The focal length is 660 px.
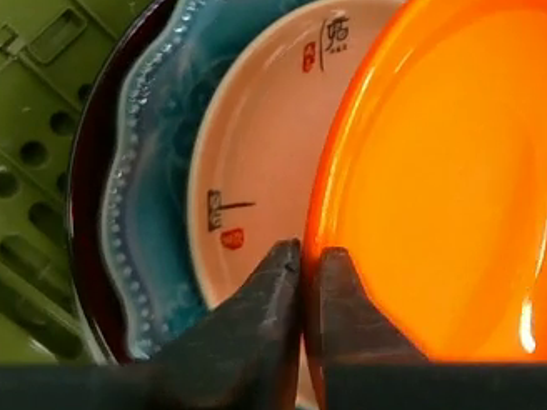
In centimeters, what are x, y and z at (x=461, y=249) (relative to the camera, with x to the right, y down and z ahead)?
(5.6, 1.3, 19.0)

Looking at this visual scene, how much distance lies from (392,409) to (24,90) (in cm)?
24.7

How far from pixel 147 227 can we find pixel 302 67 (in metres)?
0.075

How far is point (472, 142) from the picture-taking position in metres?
0.185

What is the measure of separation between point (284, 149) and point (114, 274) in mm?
68

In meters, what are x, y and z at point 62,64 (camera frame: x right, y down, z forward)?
(-0.081, -0.054, 0.259)

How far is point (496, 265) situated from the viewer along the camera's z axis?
0.658ft

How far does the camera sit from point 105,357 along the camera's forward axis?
211 millimetres

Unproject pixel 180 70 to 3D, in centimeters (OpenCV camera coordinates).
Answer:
(-2.9, -4.3, 21.3)

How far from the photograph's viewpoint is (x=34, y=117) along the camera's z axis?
25.5 centimetres

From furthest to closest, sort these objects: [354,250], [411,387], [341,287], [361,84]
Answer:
[354,250] → [361,84] → [341,287] → [411,387]

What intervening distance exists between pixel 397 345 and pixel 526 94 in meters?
0.133

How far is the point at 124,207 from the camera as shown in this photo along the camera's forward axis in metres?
0.205

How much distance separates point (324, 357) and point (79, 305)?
0.459ft

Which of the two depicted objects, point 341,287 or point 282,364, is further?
point 341,287

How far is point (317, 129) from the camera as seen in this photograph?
0.754ft

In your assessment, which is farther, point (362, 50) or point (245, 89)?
point (362, 50)

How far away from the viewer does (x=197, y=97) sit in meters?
0.216

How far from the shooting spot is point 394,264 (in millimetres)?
172

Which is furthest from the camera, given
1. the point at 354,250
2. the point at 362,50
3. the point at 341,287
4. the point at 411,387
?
the point at 362,50

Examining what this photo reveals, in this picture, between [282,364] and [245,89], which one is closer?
[282,364]

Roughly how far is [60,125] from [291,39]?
10.0 centimetres

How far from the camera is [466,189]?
187 mm
